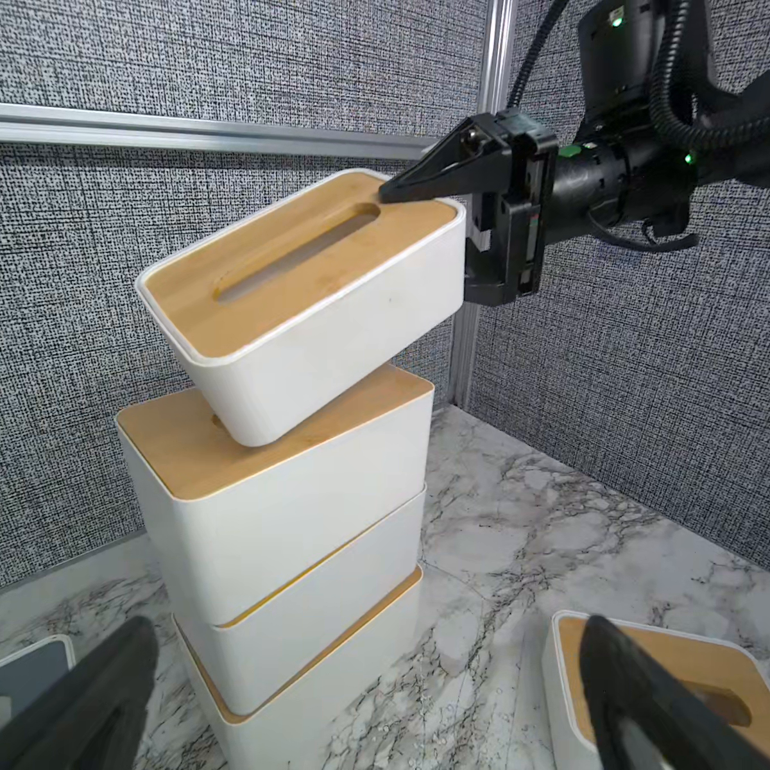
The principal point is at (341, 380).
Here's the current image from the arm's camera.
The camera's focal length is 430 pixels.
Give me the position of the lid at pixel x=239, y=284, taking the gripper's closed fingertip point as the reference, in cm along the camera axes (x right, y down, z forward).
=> (-6.8, -10.9, 15.2)
